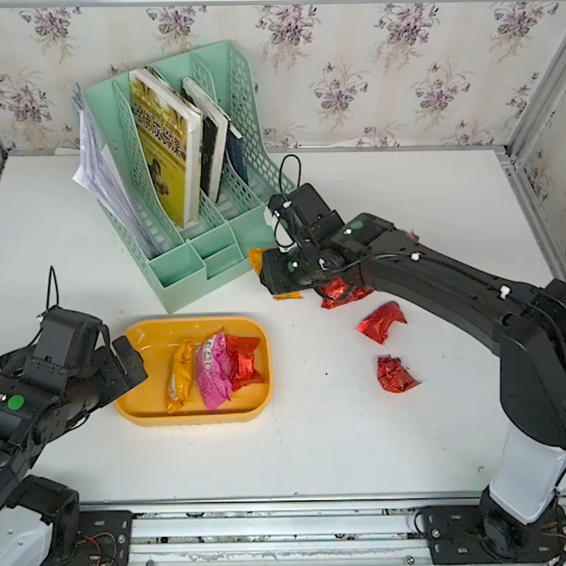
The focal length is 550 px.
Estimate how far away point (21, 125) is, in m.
1.212
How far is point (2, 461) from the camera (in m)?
0.497
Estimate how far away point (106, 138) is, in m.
1.040
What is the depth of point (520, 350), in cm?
46.5
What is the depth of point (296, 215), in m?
0.712
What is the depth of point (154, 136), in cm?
100.6
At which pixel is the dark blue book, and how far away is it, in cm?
(237, 157), 105.8 cm
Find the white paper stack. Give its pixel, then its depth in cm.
(94, 171), 79.6 cm
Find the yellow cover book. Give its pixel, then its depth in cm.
(171, 128), 94.6 cm
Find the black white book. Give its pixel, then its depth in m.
(213, 122), 0.983 m
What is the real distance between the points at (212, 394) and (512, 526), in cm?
42.4
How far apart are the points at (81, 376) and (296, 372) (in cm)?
39.0
